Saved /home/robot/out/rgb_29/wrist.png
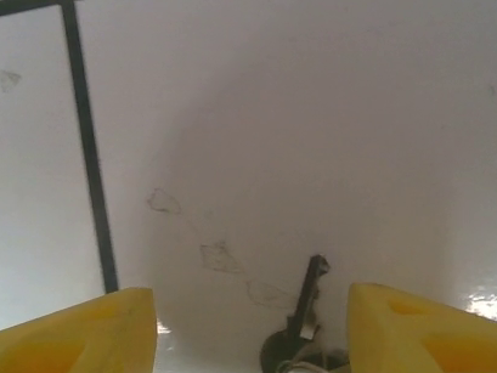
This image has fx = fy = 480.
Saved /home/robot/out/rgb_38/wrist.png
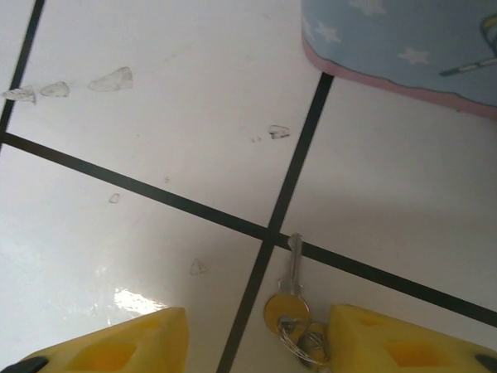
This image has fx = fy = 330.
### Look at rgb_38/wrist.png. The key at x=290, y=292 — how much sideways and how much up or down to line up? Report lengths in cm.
1.0 cm to the right and 0.5 cm up should do it.

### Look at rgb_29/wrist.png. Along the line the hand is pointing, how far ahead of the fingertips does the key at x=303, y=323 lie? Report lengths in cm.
Close to 0.6 cm.

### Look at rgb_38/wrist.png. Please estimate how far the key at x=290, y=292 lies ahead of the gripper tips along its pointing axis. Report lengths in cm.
Approximately 0.7 cm.

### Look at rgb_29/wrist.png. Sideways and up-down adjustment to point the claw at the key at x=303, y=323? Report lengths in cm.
The move is 1.2 cm to the right and 1.1 cm down.

